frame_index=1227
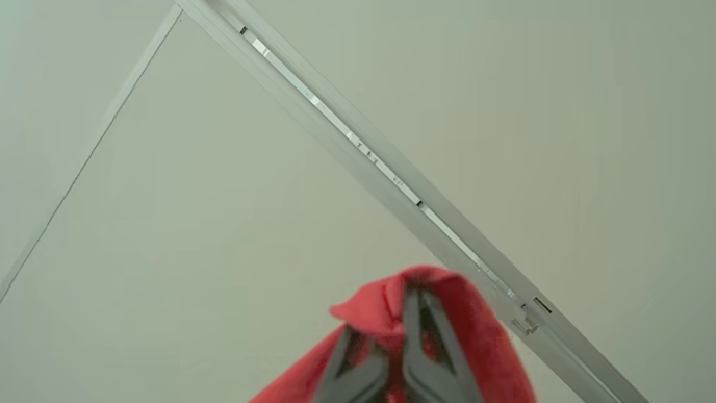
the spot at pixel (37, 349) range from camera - 96.0 centimetres.
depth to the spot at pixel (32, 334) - 95.9 centimetres.
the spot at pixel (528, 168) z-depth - 68.9 centimetres.
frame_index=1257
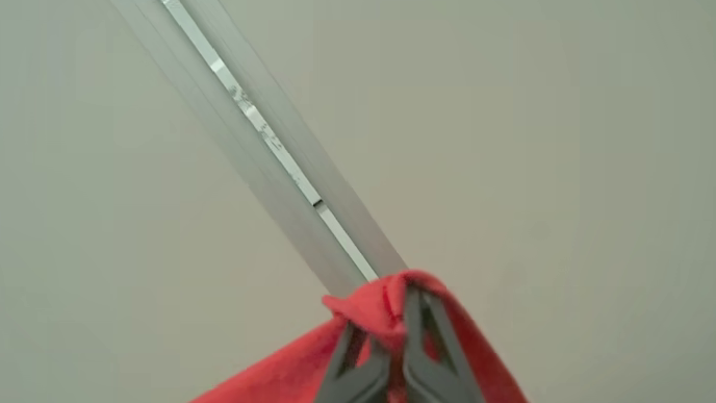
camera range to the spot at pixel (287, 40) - 42.0 centimetres.
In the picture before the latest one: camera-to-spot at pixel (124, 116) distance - 86.3 centimetres.
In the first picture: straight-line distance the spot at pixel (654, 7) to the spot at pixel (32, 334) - 114.1 centimetres.
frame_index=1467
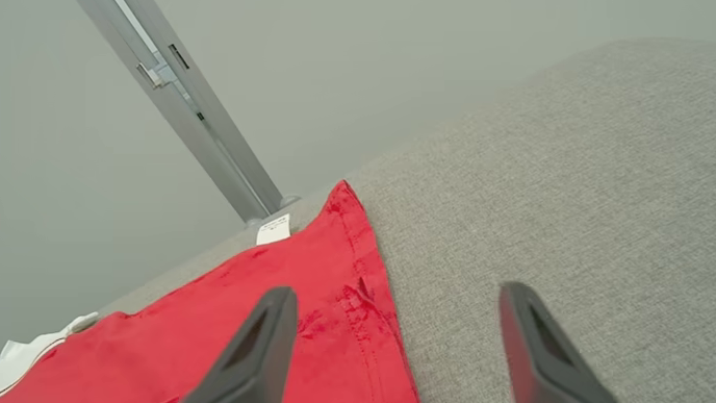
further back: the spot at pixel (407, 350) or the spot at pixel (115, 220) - The spot at pixel (115, 220).
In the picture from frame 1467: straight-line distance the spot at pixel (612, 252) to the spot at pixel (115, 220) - 65.7 centimetres.
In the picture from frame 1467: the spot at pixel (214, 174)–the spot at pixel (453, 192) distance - 46.4 centimetres.
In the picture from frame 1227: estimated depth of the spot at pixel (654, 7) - 63.1 centimetres.
